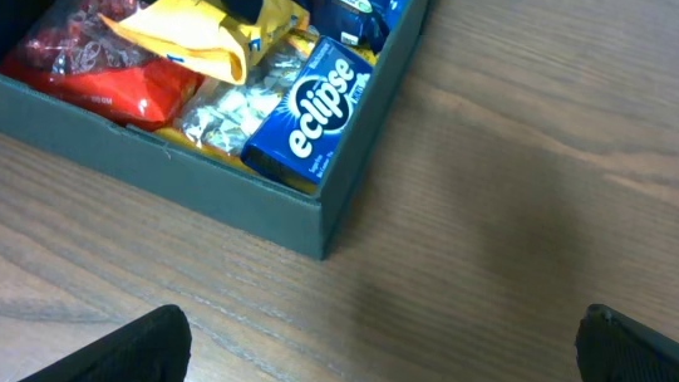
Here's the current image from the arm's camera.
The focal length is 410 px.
- Which side of the yellow packet at 182,28, left or right, should a spoon go if it must sit between the yellow packet at 182,28 and the blue packet at 294,142 in the picture?
- right
- If the yellow packet at 182,28 swapped spots with whatever lies at the centre of the frame, would the yellow packet at 182,28 head left or right?
- right
- Cutting away the image from the top down, is the yellow packet at 182,28 gone before the blue packet at 294,142?
- yes
- If the image is split into two equal columns numbered 0 and 1 from the left, which holds the red bag at 73,59, column 0 or column 1?
- column 0
